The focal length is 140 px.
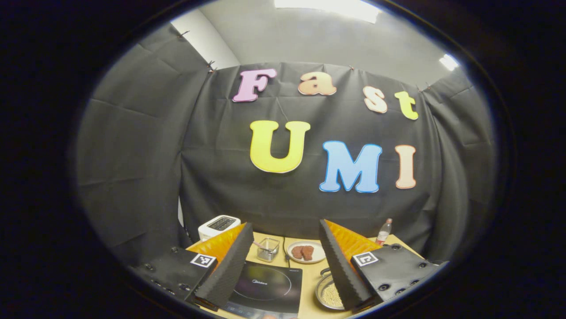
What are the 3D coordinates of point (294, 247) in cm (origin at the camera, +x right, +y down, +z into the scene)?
(5.7, 51.7, 61.8)

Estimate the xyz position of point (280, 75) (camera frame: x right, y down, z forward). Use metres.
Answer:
(-0.027, -0.693, 0.845)

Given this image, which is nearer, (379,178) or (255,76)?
(379,178)

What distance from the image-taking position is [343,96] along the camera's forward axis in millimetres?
762

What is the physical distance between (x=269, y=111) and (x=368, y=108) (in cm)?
63.9

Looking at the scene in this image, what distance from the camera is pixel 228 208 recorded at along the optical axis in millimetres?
793

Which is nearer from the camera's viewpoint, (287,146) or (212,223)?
(212,223)

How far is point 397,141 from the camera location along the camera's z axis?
28.33 inches

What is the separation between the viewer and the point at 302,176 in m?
0.764

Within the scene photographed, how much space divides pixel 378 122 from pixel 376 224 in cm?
75.5

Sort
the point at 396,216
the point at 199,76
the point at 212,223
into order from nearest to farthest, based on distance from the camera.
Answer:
the point at 212,223, the point at 396,216, the point at 199,76

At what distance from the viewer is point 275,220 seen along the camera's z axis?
0.779 meters

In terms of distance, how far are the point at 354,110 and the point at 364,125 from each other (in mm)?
116

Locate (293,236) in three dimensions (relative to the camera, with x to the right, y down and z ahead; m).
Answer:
(0.060, 0.536, 0.773)

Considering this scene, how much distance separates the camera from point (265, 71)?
2.832ft

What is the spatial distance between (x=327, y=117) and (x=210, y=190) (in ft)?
2.888

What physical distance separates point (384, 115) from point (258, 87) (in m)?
0.903

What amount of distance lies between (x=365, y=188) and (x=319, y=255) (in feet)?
1.647

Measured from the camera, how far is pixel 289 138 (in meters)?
0.792

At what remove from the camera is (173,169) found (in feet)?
2.329

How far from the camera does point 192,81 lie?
789 millimetres

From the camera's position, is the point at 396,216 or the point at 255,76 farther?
the point at 255,76

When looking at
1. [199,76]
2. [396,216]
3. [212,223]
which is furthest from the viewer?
[199,76]
